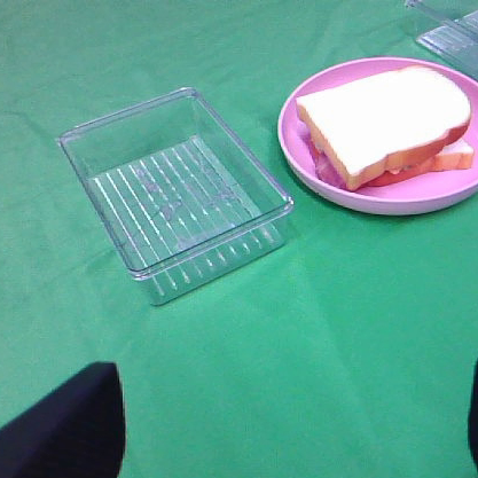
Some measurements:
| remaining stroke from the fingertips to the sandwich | 16 inches. |
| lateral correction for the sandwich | 3 inches right. |
